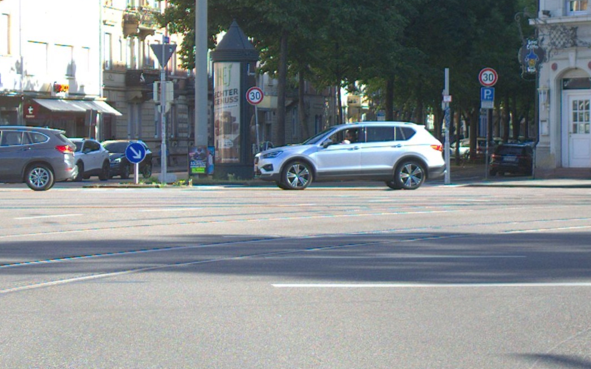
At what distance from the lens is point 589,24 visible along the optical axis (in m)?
59.2

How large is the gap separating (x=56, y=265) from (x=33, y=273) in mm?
707

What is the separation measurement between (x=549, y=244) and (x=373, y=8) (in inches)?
1821

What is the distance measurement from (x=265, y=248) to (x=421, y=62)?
58.6m

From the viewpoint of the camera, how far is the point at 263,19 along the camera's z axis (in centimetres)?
7098

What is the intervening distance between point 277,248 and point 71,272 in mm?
3934

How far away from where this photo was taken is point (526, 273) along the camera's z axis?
19.0 m

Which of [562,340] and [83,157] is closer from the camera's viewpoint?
[562,340]

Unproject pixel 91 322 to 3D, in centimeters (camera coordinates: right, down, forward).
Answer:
(-148, 99, 1388)

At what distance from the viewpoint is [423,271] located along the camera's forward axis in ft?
61.6

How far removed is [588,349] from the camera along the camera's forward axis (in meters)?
12.9

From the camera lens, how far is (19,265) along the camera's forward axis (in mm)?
18883

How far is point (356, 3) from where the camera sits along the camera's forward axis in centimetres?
6890

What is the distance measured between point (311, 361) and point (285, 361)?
179 mm

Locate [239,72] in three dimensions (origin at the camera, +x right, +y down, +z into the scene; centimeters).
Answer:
(-191, -378, 6512)

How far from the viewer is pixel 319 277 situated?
705 inches

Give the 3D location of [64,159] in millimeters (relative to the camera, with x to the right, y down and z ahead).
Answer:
(-5716, -617, 47172)

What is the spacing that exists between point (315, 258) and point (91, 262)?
233 cm

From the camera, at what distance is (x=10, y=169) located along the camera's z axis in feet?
154
